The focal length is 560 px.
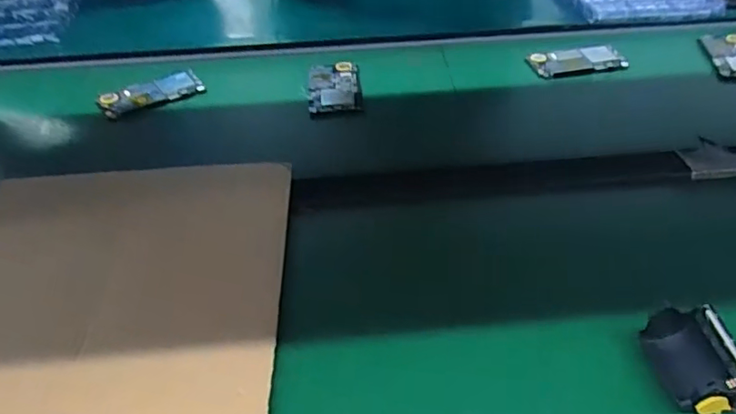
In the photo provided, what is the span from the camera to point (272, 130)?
26.53 inches

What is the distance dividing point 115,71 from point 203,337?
0.630 meters

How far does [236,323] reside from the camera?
487 mm

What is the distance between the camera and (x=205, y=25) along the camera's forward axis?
103.2cm

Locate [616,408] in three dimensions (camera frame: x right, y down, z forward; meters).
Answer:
(0.177, 0.144, 0.389)

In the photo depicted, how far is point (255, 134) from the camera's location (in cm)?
67.4

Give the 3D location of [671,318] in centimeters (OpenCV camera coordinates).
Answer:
(22.5, 8.2, 40.5)

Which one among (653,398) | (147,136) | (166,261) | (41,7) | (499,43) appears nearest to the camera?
(653,398)

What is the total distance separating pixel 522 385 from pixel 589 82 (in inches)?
18.92

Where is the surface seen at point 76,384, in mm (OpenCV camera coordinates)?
(-205, 125, 403)

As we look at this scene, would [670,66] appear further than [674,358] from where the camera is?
Yes

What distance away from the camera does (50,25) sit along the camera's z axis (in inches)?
34.40

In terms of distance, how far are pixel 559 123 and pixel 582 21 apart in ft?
0.687

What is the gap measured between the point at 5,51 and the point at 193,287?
566 millimetres

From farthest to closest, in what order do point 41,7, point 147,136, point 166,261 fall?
point 41,7, point 147,136, point 166,261

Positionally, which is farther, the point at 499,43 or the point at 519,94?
the point at 499,43

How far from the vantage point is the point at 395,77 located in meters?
0.741

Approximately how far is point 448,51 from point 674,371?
1.763ft

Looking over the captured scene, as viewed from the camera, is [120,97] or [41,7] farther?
[41,7]

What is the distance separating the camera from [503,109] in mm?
728

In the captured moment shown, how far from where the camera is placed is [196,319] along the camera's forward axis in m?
0.474

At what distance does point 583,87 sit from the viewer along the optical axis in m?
0.739

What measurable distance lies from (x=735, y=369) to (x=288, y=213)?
0.384m
